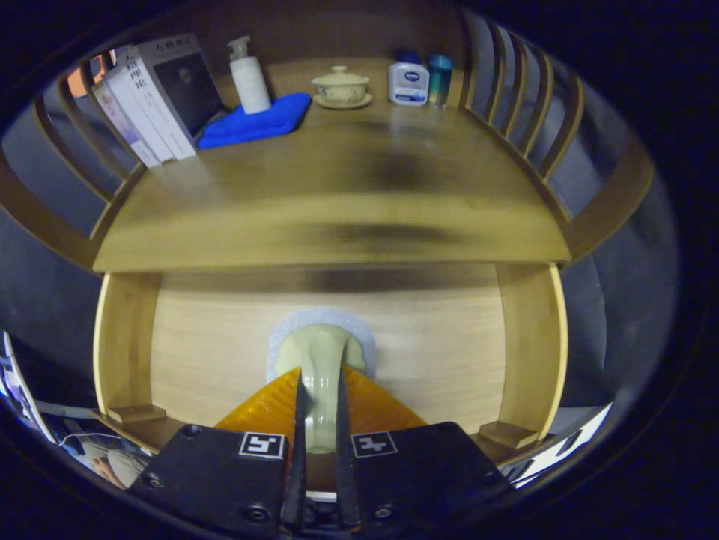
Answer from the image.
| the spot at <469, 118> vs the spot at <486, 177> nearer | the spot at <486, 177> |
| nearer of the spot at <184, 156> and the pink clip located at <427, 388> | pink clip not visible |
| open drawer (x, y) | <198, 352> |
